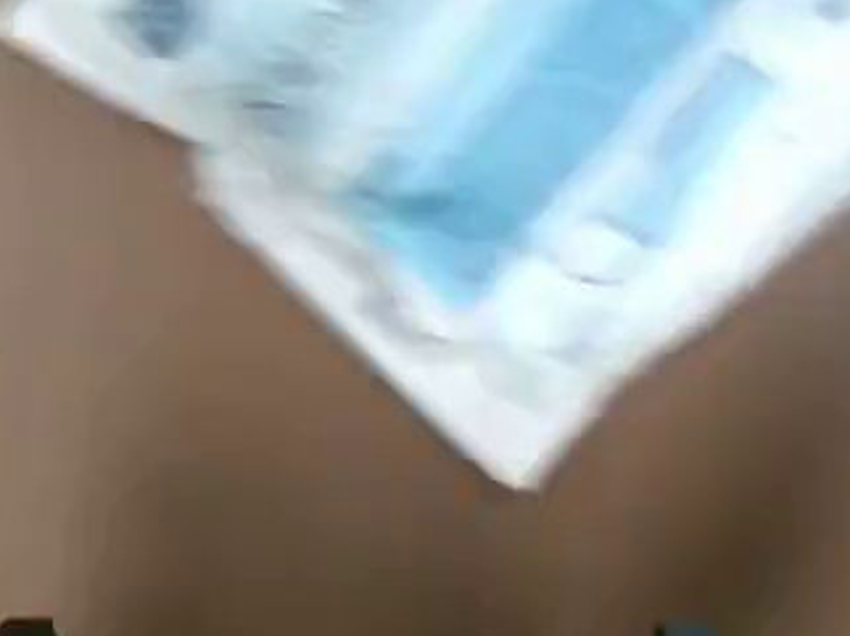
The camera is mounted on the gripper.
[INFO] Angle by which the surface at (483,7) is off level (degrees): 6
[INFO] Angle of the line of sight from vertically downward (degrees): 32
